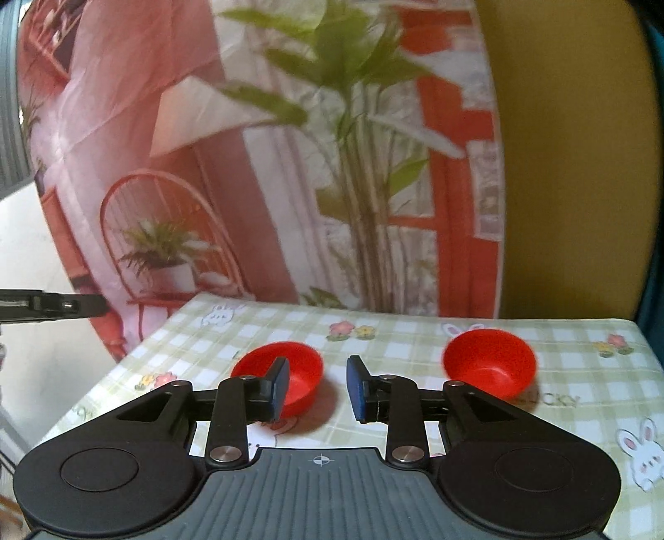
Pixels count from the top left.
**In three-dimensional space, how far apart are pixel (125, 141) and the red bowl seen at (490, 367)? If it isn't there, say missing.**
About 30.4 in

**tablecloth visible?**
Yes

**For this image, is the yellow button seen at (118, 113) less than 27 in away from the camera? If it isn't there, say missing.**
missing

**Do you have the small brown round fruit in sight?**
No

